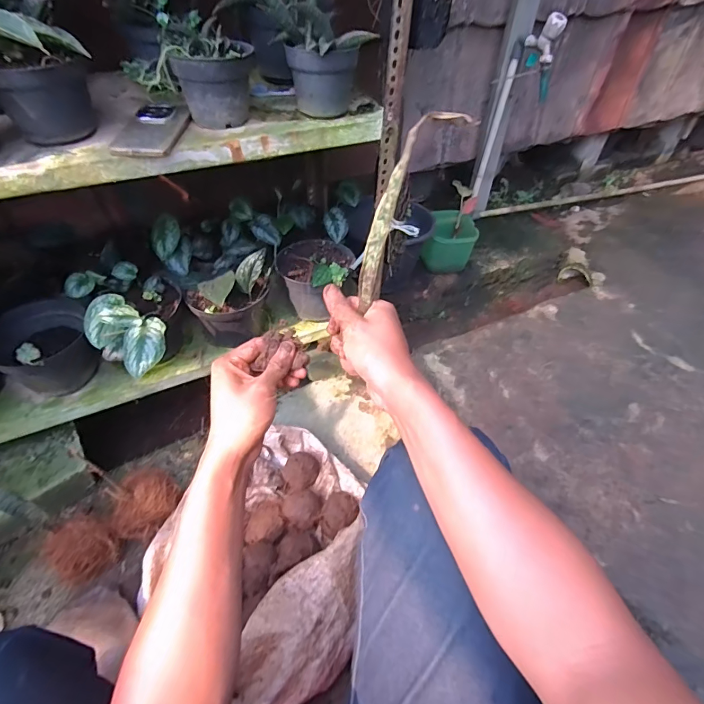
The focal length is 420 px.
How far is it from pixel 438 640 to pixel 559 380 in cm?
90.7

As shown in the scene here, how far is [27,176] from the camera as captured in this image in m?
0.53

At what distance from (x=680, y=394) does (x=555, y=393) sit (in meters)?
0.34

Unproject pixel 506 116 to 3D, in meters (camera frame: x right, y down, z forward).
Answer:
(0.485, -0.742, 1.283)

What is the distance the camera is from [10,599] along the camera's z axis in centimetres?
73.8

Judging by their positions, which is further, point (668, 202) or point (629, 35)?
point (668, 202)

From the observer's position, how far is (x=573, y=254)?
1514mm

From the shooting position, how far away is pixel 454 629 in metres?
0.36

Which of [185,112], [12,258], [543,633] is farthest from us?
[12,258]

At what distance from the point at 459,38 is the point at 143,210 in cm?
99.3

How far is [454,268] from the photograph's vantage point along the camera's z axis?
54.96 inches

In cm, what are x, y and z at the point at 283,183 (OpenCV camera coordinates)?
(-16.8, -41.9, 102.4)

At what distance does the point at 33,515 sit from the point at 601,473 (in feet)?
3.60

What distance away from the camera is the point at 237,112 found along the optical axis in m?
0.64

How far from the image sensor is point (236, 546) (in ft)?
1.34

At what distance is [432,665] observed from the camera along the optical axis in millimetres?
365

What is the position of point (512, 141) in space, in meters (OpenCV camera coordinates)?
(0.584, -0.767, 1.490)

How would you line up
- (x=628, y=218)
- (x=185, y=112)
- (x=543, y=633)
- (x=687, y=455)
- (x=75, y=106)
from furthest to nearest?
(x=628, y=218), (x=687, y=455), (x=185, y=112), (x=75, y=106), (x=543, y=633)

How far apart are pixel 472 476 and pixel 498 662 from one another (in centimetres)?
14.7

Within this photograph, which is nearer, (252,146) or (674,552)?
(252,146)

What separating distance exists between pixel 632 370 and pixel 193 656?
120.0cm

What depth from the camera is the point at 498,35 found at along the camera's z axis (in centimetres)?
115.9

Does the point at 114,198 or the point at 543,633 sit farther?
the point at 114,198
